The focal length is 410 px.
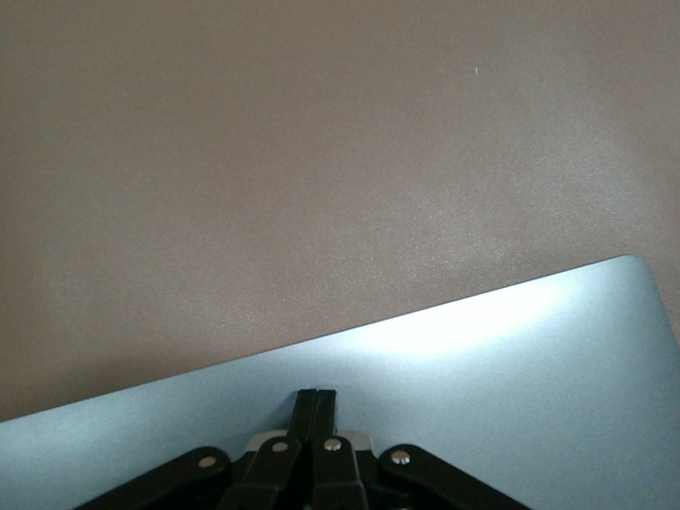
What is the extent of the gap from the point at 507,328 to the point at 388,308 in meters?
0.053

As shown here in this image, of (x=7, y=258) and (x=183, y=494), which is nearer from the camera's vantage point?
(x=183, y=494)

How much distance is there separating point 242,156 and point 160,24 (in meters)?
0.078

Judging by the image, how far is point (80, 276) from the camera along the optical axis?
0.173 meters

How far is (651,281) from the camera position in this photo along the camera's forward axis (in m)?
0.188

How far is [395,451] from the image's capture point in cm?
11.2

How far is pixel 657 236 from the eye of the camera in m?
0.194

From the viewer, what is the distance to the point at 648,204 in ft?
0.646

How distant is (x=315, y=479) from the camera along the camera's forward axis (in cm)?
9.7

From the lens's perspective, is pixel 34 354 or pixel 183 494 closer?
pixel 183 494

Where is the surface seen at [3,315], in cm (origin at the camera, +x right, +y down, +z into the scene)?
(-14.0, 2.3, 16.8)

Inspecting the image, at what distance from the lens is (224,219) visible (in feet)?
0.595

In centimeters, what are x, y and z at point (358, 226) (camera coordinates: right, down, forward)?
(0.7, -1.5, 18.5)

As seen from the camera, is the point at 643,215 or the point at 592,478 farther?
the point at 643,215

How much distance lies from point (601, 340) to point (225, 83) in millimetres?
207

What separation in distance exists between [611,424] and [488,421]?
54 mm

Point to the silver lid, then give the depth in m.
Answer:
(446, 383), 0.172 m

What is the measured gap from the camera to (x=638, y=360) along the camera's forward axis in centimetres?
18.0
